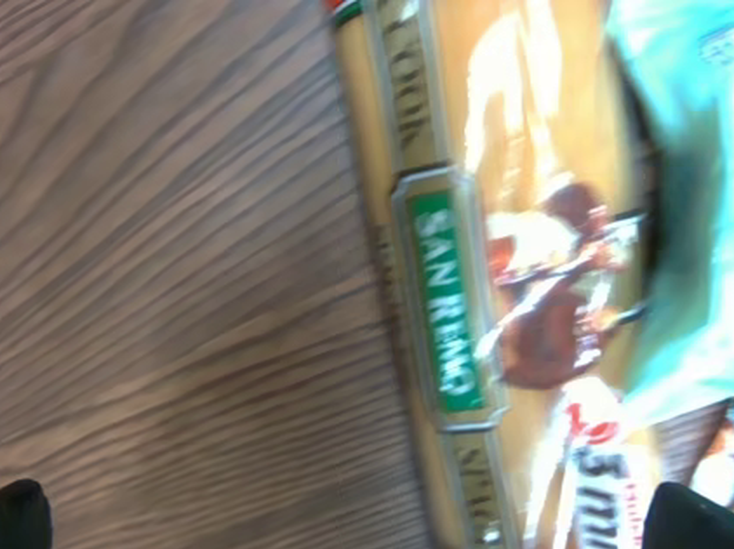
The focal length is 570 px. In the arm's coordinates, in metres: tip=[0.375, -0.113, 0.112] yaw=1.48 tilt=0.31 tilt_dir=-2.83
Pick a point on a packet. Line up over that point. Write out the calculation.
Packet: pixel (500, 150)
Going straight down, the gripper lands at: (375, 350)
Offset right in the picture ≈ 0.035 m
Offset up in the picture ≈ 0.068 m
Picture right, in the arm's axes = (cos(yaw), sin(yaw)) = (cos(1.48), sin(1.48)) = (0.091, 0.996)
Picture up, in the arm's axes = (-sin(yaw), cos(yaw)) = (-0.996, 0.091)
Move = offset right * picture right + offset up * picture up = 0.035 * (0.091, 0.996) + 0.068 * (-0.996, 0.091) = (-0.065, 0.041) m
New position = tip + move = (0.375, -0.113) + (-0.065, 0.041) = (0.310, -0.072) m
Distance to move = sqrt((-0.065)^2 + 0.041^2) = 0.077 m
Lined up before the move (within 0.02 m)? 0.077 >= 0.02, so no
